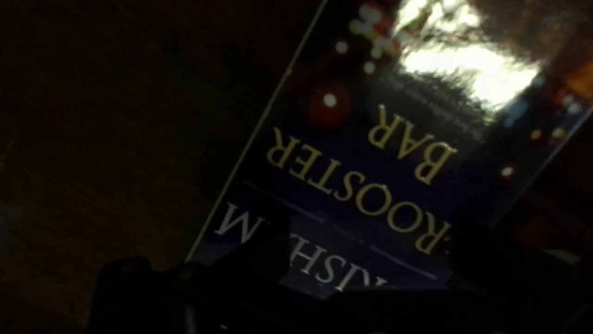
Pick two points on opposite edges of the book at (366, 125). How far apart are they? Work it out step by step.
Real span ≈ 10.1 cm
Opposite edges: (281, 80), (512, 203)
Span in the image = √((512 − 281)² + (203 − 80)²) = 262 px
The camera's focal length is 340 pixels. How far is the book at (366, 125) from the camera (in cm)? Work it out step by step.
Distance from the camera = focal length × real span ÷ span in the image = 340 × 10.1 ÷ 262 = 13.1 cm
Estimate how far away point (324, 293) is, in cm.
14.5
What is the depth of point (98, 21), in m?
0.136
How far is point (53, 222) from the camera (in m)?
0.165
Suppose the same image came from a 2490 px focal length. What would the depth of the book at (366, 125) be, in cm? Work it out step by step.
Distance from the camera = focal length × real span ÷ span in the image = 2490 × 10.1 ÷ 262 = 96.0 cm
